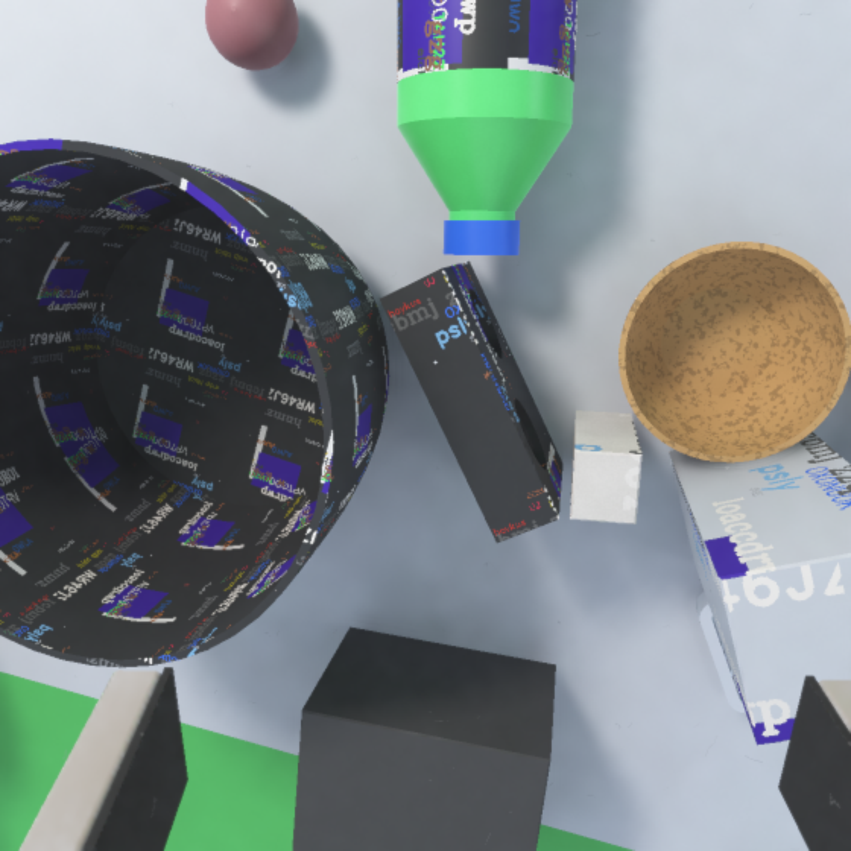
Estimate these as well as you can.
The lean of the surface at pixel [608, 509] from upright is 90 deg.
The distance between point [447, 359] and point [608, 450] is 2.7 in.
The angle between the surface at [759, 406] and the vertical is 35 deg.
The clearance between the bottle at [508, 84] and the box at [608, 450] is 2.9 in.
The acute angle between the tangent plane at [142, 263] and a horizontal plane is 0 deg.
